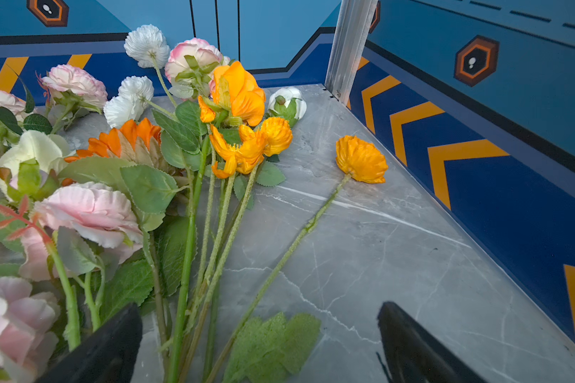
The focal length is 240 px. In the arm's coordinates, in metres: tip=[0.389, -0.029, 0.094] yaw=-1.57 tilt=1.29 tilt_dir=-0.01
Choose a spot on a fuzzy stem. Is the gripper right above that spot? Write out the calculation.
Fuzzy stem: pixel (309, 227)
Spot straight below the gripper: (253, 360)
Offset right in the image: about 0.051 m
Offset up in the image: about 0.100 m
Image right, in the arm's axes = (cos(yaw), sin(yaw)) = (cos(-1.57), sin(-1.57)) = (0.001, -1.000)
Image up, in the arm's axes = (-sin(yaw), cos(yaw)) = (1.000, 0.001)
Move = offset right * image right + offset up * image up = 0.051 * (0.001, -1.000) + 0.100 * (1.000, 0.001) = (0.100, -0.051) m
Goal = tip + move = (0.389, -0.029) + (0.100, -0.051) = (0.489, -0.080) m
Length of the move = sqrt(0.100^2 + (-0.051)^2) = 0.112 m
Lined up (within 0.02 m)? 0.112 >= 0.02, so no
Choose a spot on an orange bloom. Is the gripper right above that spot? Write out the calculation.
Orange bloom: pixel (361, 161)
Spot straight below the gripper: (253, 360)
Offset right in the image: about 0.110 m
Offset up in the image: about 0.158 m
Image right, in the arm's axes = (cos(yaw), sin(yaw)) = (cos(-1.57), sin(-1.57)) = (0.001, -1.000)
Image up, in the arm's axes = (-sin(yaw), cos(yaw)) = (1.000, 0.001)
Move = offset right * image right + offset up * image up = 0.110 * (0.001, -1.000) + 0.158 * (1.000, 0.001) = (0.158, -0.110) m
Goal = tip + move = (0.389, -0.029) + (0.158, -0.110) = (0.547, -0.139) m
Length of the move = sqrt(0.158^2 + (-0.110)^2) = 0.193 m
Lined up (within 0.02 m)? 0.193 >= 0.02, so no
